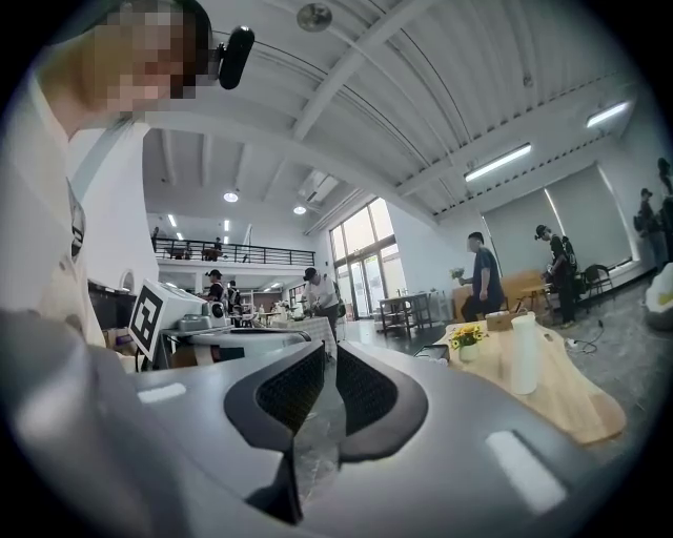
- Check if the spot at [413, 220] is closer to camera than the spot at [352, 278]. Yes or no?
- yes
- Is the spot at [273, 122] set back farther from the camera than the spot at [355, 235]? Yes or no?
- no
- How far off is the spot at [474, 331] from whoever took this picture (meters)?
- 0.59m
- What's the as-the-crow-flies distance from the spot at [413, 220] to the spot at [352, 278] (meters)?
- 3.49m
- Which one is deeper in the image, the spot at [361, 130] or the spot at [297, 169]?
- the spot at [297, 169]
